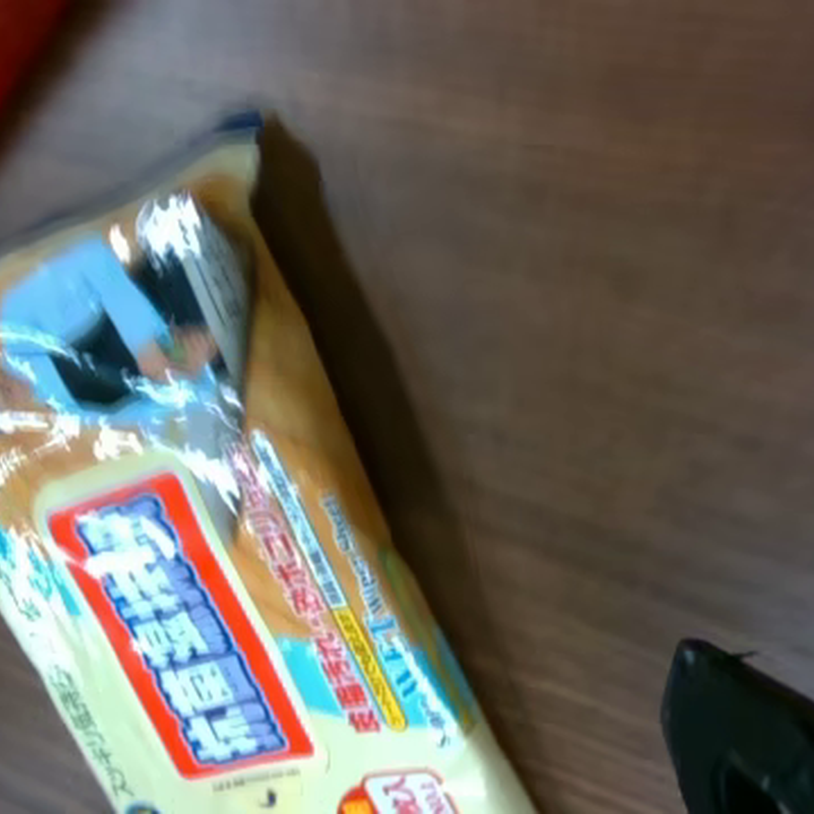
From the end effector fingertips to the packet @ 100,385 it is 0.099 m.
